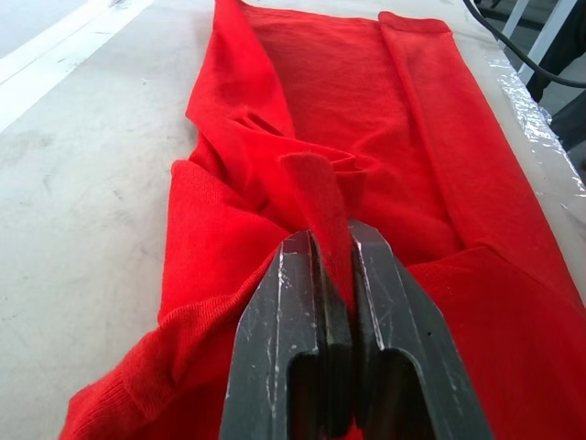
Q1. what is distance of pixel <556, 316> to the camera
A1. 12.0 centimetres.

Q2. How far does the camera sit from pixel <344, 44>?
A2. 27.4 centimetres.

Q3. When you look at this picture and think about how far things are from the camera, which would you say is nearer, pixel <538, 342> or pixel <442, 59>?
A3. Pixel <538, 342>.

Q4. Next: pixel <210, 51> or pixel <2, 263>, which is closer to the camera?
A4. Pixel <2, 263>.

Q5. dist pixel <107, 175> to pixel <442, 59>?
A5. 23.9 centimetres.

